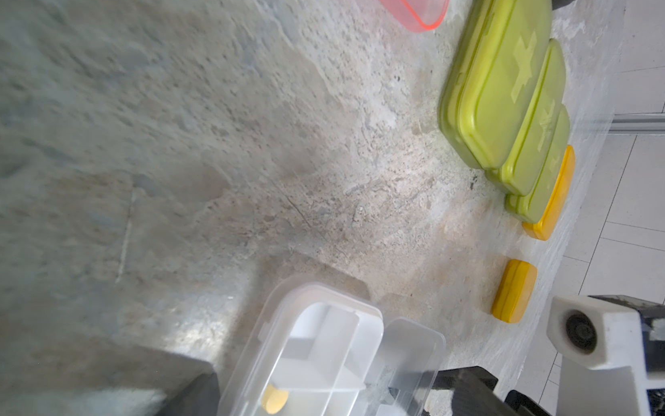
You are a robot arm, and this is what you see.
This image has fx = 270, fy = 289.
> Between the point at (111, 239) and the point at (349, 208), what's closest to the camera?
point at (111, 239)
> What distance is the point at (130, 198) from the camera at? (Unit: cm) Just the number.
6.6
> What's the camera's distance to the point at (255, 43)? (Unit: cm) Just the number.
7.9
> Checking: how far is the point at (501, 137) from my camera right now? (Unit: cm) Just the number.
16.1
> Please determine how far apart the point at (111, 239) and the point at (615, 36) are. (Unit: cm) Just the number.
62.2
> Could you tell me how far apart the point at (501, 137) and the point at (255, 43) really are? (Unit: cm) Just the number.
14.6
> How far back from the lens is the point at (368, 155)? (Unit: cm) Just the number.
11.8
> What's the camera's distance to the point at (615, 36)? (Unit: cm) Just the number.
40.5
